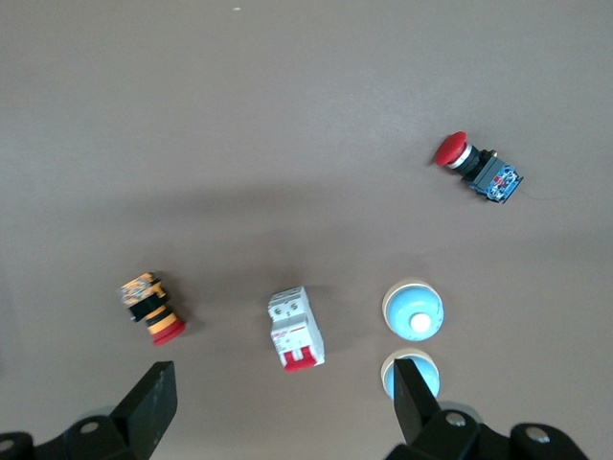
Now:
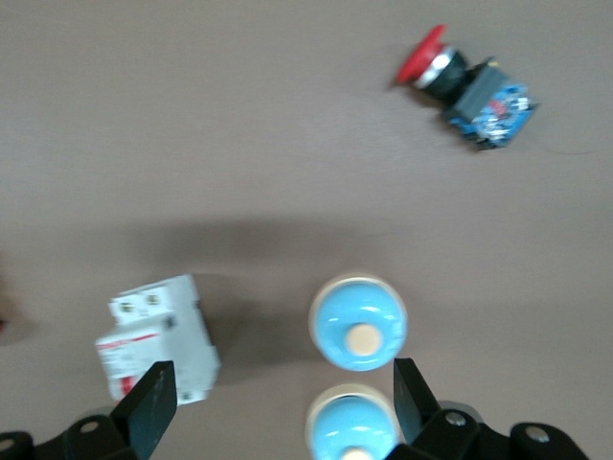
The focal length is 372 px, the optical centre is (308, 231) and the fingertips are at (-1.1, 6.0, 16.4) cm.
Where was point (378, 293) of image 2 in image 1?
[428, 294]
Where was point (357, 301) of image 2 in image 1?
[415, 299]
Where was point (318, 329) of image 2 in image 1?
[390, 316]
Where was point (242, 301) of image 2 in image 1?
[337, 300]
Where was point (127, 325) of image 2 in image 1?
[280, 321]
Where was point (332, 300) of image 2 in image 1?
[399, 299]
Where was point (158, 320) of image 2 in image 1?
[303, 319]
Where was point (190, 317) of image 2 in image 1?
[310, 313]
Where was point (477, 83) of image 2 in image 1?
[486, 167]
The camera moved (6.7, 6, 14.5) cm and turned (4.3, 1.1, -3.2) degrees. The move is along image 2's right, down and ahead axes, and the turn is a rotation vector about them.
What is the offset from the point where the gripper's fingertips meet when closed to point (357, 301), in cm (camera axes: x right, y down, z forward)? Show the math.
Same point in image 1: (415, 299)
Lens distortion: small
Without the rotation = (415, 299) rotated by (-4.3, -1.1, 3.2) degrees = (404, 334)
Shift in x = 404 - 357 = 47 px
Pixels from centre = 404 - 308 = 96 px
Depth = (focal length * move right - pixels from centre * move ahead) / shift = (372 * 6.7 - 96 * 14.5) / 47 = (2492.4 - 1392) / 47 = 1100.4 / 47 = 23.4 cm
Right of the camera = (x - centre x) * depth / focal length = (357 - 308) * 23.4 / 372 = 3.1 cm
Down from the camera = (y - centre y) * depth / focal length = (301 - 231) * 23.4 / 372 = 4.4 cm
From the fingertips = (right, down, depth) - fingertips = (3.1, 4.4, 23.4) - (-1.1, 6.0, 16.4) = (4.2, -1.6, 7.0) cm
Would closing now pinch that exact spot? no
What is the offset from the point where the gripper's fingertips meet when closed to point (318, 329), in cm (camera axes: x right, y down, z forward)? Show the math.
Same point in image 1: (390, 316)
Lens distortion: small
Without the rotation = (390, 316) rotated by (-4.3, -1.1, 3.2) degrees = (378, 350)
Shift in x = 378 - 318 = 60 px
Pixels from centre = 378 - 308 = 70 px
Depth = (focal length * move right - pixels from centre * move ahead) / shift = (372 * 6.7 - 70 * 14.5) / 60 = (2492.4 - 1015) / 60 = 1477.4 / 60 = 24.6 cm
Right of the camera = (x - centre x) * depth / focal length = (318 - 308) * 24.6 / 372 = 0.7 cm
Down from the camera = (y - centre y) * depth / focal length = (329 - 231) * 24.6 / 372 = 6.5 cm
From the fingertips = (right, down, depth) - fingertips = (0.7, 6.5, 24.6) - (-1.1, 6.0, 16.4) = (1.8, 0.5, 8.2) cm
Would closing now pinch that exact spot? no
